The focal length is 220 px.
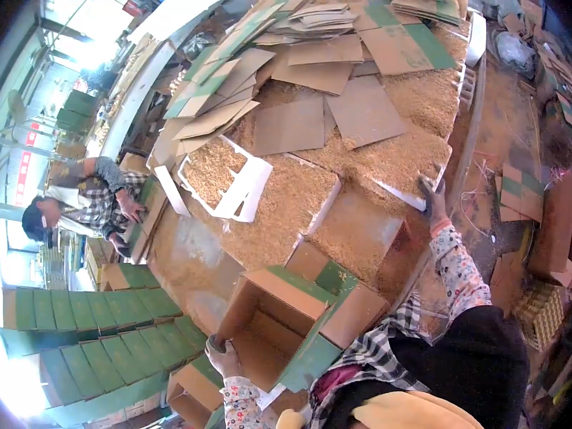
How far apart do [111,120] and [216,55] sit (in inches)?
70.16

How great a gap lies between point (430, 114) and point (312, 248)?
506mm

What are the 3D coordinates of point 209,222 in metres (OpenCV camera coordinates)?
(-0.273, 0.029, 0.753)

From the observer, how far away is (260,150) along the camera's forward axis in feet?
2.19

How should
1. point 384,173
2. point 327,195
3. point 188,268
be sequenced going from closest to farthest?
1. point 384,173
2. point 327,195
3. point 188,268

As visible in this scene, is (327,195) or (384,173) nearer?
(384,173)

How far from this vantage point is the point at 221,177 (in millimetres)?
543

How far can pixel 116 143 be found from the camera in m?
1.72

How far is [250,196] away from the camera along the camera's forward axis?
0.60m

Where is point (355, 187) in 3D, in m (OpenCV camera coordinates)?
(0.201, -0.079, 0.617)

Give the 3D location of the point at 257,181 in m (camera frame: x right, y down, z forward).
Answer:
(-0.078, -0.091, 0.601)

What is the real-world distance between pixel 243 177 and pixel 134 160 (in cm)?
240.1

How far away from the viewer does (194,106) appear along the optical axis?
0.63 m

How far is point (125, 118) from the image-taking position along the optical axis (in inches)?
65.22

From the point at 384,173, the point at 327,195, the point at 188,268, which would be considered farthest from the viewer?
the point at 188,268

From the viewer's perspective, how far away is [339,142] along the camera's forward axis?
0.57m

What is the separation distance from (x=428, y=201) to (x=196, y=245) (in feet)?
2.73

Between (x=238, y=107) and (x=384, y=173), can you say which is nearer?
(x=384, y=173)

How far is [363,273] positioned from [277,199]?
32.0 centimetres

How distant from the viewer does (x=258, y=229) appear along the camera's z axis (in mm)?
646

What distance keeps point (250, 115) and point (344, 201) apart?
43.4 centimetres

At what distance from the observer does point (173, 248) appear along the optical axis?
89.9cm
